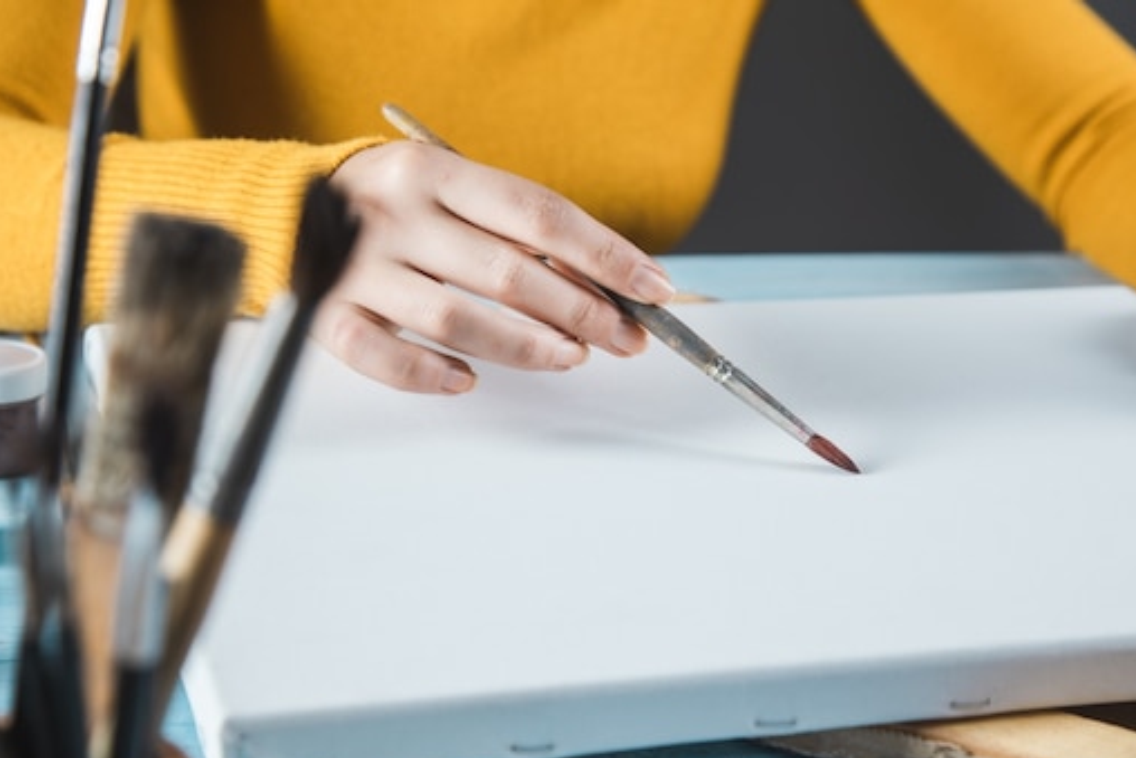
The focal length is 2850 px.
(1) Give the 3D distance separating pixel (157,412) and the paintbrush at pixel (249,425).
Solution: A string stretched from pixel (157,412) to the paintbrush at pixel (249,425) would measure 2.7cm.
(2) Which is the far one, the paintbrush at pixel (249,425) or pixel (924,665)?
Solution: Comparing pixel (924,665) and the paintbrush at pixel (249,425), the more distant object is pixel (924,665).
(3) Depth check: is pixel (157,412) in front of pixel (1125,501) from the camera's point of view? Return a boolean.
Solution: True
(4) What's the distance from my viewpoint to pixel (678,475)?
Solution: Pixel (678,475) sits 85.5cm from the camera.
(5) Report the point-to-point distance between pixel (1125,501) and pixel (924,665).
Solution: The segment joining pixel (1125,501) and pixel (924,665) has a length of 13.8cm.
